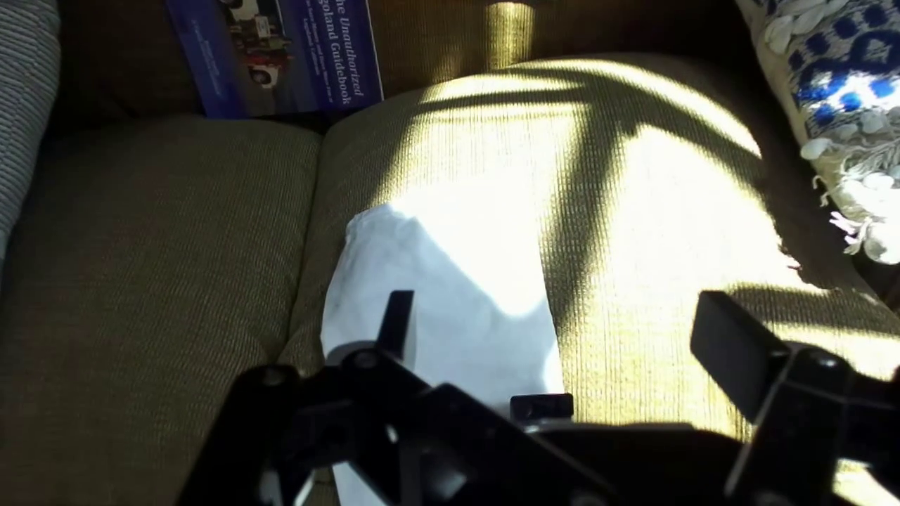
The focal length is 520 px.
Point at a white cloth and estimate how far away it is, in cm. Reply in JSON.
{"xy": [445, 243], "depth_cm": 41.8}
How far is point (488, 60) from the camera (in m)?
0.62
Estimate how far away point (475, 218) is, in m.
0.43
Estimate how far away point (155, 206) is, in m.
0.51
